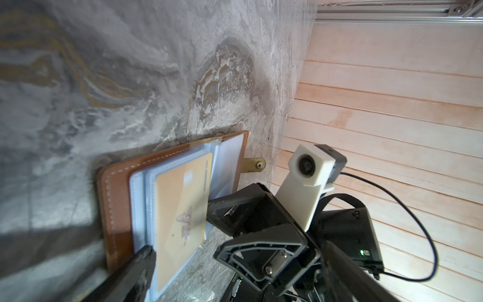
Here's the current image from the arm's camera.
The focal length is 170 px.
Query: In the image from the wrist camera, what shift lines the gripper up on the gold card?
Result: 0.034 m left, then 0.022 m up.
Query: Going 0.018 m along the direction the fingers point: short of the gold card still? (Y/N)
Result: Y.
